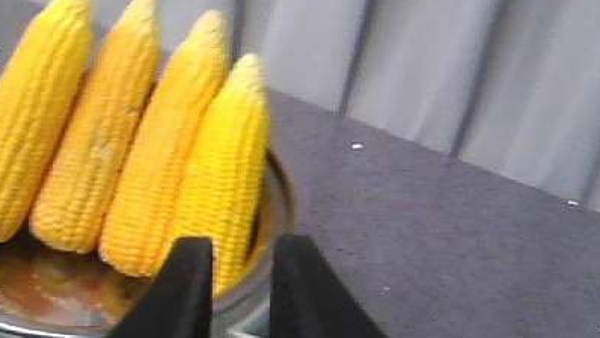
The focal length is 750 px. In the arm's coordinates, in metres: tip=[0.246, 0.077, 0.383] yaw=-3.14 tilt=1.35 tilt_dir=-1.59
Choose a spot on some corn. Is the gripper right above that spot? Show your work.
Corn: at (15, 136)
Going straight down, the gripper lands: below the picture
Error right in the picture ~ -0.111 m
Error up in the picture ~ 0.277 m
Picture right, in the arm's axes = (cos(yaw), sin(yaw)) = (cos(-3.14), sin(-3.14)) = (-1.000, -0.002)
Picture up, in the arm's axes = (-sin(yaw), cos(yaw)) = (0.002, -1.000)
Move = error right * picture right + error up * picture up = -0.111 * (-1.000, -0.002) + 0.277 * (0.002, -1.000) = (0.112, -0.277) m
Target = tip + move = (0.246, 0.077) + (0.112, -0.277) = (0.358, -0.200) m
Length of the move = sqrt(0.112**2 + (-0.277)**2) = 0.299 m
Lined up (within 0.02 m)? 0.299 >= 0.02, so no
